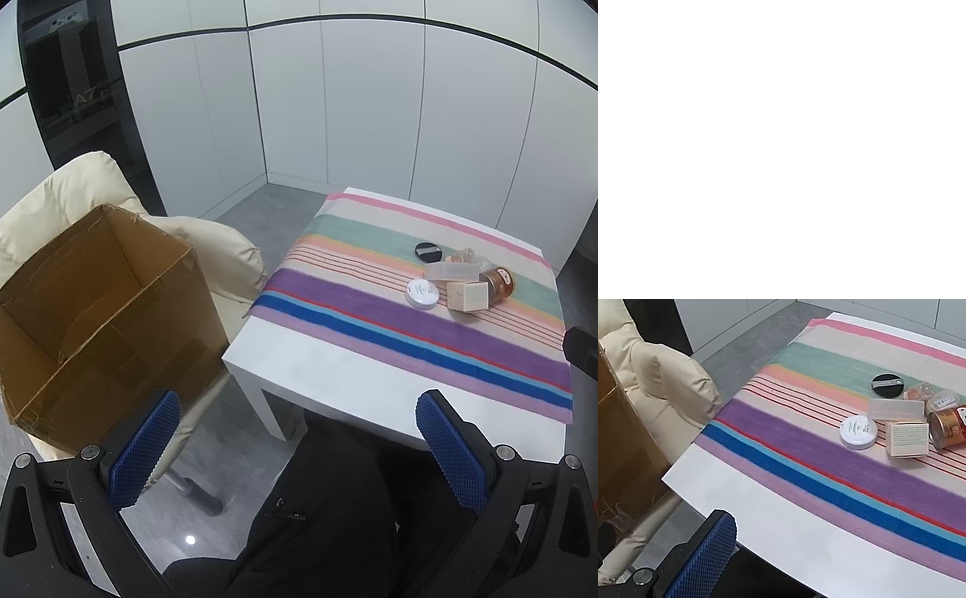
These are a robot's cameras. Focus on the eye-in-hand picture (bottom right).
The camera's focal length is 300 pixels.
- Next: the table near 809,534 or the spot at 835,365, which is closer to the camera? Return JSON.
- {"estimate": "table near 809,534"}
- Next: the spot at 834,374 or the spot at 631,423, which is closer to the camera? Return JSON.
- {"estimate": "spot at 631,423"}
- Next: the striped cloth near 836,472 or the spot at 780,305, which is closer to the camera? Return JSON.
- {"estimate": "striped cloth near 836,472"}
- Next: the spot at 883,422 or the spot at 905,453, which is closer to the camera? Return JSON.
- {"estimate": "spot at 905,453"}
